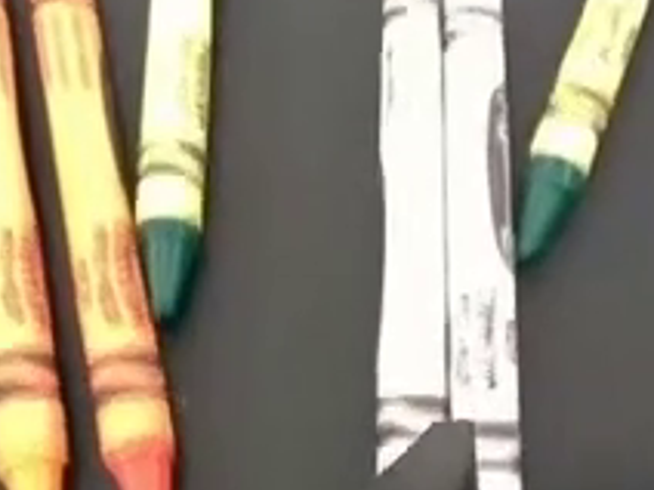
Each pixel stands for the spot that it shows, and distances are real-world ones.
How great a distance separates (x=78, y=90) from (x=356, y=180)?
0.040 m

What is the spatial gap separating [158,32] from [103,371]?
5.0 centimetres

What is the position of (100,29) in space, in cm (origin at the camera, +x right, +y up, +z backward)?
(-3.2, 3.1, -15.4)

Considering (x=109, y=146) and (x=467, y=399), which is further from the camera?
(x=109, y=146)

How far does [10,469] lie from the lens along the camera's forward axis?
124 millimetres

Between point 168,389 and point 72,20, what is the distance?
0.056 meters

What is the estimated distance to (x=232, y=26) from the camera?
15.6 centimetres

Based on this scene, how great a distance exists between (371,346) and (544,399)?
0.076 ft

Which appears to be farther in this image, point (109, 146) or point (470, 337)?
point (109, 146)

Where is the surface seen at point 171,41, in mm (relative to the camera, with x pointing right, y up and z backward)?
(-21, 28, -146)

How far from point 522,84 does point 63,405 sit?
7.7 centimetres

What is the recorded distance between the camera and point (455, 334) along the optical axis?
0.121 meters

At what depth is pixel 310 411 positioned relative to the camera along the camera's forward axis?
12.8cm

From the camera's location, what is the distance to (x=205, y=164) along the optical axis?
0.476 ft

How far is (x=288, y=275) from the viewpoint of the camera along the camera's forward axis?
0.447ft

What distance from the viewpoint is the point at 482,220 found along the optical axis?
0.417ft

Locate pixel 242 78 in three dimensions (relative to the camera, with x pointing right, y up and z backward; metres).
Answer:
(-0.012, 0.024, -0.151)

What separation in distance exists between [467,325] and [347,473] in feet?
0.078

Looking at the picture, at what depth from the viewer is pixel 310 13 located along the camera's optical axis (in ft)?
0.508

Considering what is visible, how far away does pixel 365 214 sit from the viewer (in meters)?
0.139
